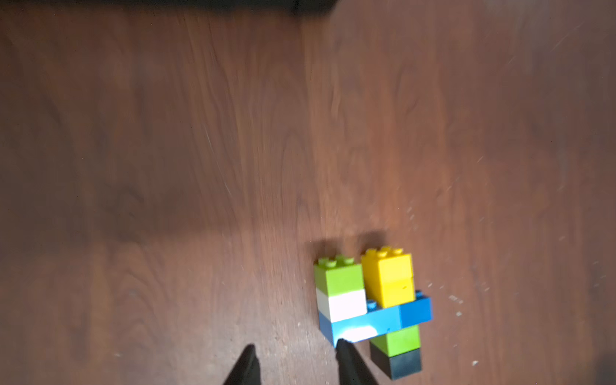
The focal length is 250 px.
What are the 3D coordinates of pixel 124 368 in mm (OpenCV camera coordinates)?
(-136, 122, 175)

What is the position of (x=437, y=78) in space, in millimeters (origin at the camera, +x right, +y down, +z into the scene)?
(137, -112, 273)

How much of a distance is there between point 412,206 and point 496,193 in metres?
0.111

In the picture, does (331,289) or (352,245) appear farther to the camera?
(352,245)

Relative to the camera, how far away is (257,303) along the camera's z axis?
0.205 metres

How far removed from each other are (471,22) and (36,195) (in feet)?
1.410

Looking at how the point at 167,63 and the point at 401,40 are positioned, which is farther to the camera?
the point at 401,40

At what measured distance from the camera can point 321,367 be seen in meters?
0.217

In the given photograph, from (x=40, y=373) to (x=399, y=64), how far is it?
0.379 meters

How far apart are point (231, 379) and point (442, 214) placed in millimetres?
255

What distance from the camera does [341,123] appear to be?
0.782 feet

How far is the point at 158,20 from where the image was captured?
0.650 feet

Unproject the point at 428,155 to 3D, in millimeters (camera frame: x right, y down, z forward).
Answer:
(125, -35, 263)

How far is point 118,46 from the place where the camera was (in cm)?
18.9

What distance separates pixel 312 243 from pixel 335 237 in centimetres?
2.2

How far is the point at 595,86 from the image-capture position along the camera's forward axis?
345 millimetres

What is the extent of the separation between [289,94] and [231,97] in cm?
5.1

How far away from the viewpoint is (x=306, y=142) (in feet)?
0.747

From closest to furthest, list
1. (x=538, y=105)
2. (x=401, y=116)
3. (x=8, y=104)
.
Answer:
(x=8, y=104) → (x=401, y=116) → (x=538, y=105)

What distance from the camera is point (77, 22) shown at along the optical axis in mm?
182

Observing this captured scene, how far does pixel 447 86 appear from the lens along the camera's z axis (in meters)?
0.276

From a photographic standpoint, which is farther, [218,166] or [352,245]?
[352,245]

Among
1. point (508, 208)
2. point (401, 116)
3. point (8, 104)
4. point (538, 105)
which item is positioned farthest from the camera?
point (538, 105)
